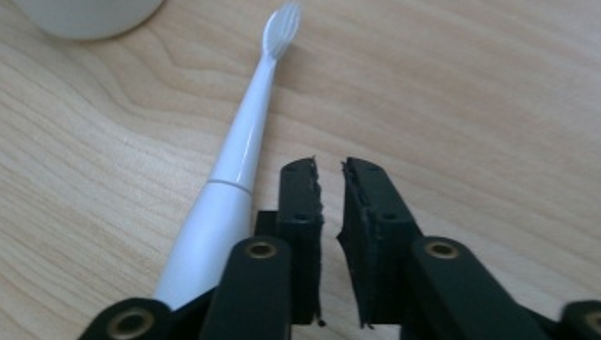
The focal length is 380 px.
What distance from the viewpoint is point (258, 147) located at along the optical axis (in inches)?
5.39

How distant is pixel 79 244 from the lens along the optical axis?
0.133m

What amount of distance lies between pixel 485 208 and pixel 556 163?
0.035 m

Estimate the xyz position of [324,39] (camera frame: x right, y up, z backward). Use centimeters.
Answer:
(1.1, 5.9, -17.0)

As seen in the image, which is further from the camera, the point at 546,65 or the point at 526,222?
the point at 546,65

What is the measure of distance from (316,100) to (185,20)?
0.077 metres

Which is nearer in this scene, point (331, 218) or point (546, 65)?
point (331, 218)

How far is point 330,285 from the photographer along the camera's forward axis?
0.126 meters

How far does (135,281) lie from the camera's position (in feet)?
0.419

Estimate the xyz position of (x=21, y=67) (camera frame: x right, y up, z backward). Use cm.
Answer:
(-12.6, 4.6, -16.8)

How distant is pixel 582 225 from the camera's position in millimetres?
132

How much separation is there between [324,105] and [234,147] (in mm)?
44

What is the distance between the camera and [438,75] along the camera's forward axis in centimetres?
15.9

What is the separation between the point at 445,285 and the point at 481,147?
10.0 centimetres

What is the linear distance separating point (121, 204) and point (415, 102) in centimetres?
12.1

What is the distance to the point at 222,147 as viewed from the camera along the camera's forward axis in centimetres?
13.5

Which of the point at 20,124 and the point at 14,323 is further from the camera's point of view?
the point at 20,124

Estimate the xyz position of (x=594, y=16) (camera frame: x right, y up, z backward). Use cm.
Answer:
(13.4, 7.0, -17.1)

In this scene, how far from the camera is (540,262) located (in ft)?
0.417

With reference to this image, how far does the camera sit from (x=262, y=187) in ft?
0.462

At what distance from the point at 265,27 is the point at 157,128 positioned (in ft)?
0.201
